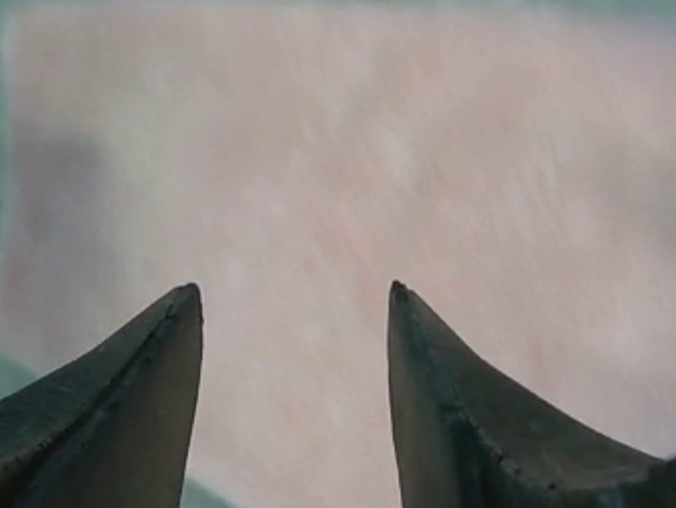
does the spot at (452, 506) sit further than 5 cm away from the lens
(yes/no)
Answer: yes
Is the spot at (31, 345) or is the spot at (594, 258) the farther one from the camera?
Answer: the spot at (31, 345)
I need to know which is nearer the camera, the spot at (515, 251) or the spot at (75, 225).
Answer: the spot at (515, 251)
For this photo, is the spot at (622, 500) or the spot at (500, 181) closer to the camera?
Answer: the spot at (622, 500)
